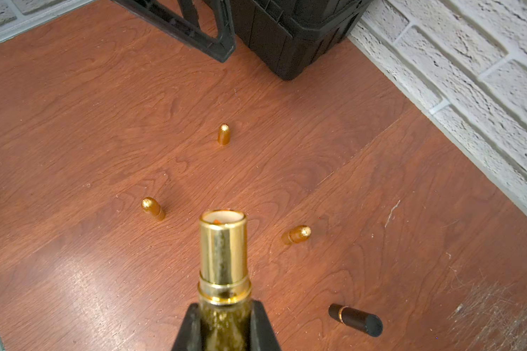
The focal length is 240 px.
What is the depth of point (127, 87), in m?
0.404
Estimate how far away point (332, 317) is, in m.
0.315
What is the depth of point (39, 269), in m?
0.314
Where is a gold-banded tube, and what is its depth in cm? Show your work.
Pixel: (225, 287)
Endpoints: (199, 301), (250, 301)
Size in pixels = 250 − 199 = 51 px
Physical size ≈ 1.6 cm
Depth = focal length × physical size ÷ size in pixels = 240 × 1.6 ÷ 51 = 7.5 cm
